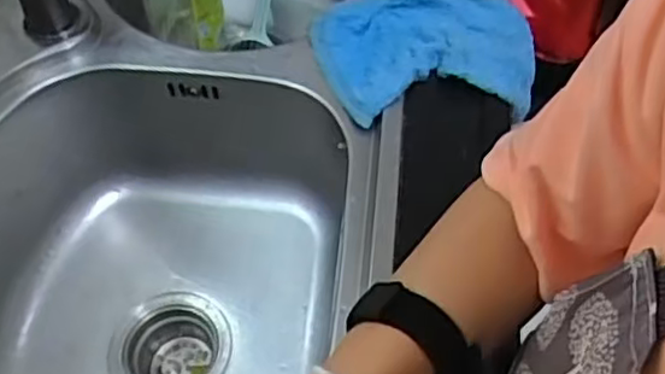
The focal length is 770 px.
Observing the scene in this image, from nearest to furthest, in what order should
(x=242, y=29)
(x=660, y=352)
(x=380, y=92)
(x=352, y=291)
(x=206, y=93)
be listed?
(x=660, y=352) → (x=352, y=291) → (x=380, y=92) → (x=206, y=93) → (x=242, y=29)

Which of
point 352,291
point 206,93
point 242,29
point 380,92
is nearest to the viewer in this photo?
point 352,291

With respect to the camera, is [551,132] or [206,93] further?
[206,93]

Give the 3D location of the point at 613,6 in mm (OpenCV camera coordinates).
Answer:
(463, -296, 1222)

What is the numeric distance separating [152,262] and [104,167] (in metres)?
0.12

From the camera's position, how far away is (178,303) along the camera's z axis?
75.9cm

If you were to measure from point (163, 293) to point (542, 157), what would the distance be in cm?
51.1

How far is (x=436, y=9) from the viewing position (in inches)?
27.00

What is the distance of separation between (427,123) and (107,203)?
13.31 inches

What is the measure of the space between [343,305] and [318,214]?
0.23 meters

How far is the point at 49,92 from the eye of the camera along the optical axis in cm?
71.7

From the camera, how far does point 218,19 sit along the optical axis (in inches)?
33.60

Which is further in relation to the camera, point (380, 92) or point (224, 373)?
point (224, 373)

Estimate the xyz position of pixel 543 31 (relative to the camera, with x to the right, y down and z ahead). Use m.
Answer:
(0.344, -0.252, 1.222)

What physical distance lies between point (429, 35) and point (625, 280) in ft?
1.42

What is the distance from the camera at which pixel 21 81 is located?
68.5 centimetres

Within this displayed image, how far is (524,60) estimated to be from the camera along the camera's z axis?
0.66 metres

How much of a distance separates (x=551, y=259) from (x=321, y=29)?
0.40 metres

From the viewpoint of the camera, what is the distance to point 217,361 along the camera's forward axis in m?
0.74

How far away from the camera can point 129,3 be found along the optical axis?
879 mm

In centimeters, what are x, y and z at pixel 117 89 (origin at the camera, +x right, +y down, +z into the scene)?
(-19.9, -9.1, 73.2)

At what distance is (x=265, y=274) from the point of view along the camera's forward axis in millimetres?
772

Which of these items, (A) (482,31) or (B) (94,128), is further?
(B) (94,128)
